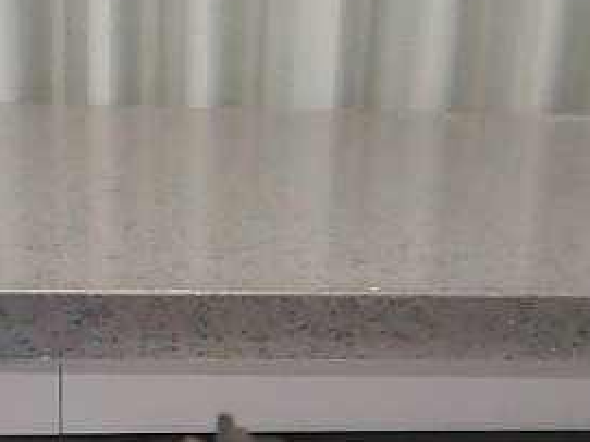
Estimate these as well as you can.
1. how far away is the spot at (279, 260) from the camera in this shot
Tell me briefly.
The spot at (279, 260) sits about 62.9 cm away.
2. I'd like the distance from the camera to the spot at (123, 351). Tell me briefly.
That's 57.2 cm.
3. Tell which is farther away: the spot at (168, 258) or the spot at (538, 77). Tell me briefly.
The spot at (538, 77) is farther.
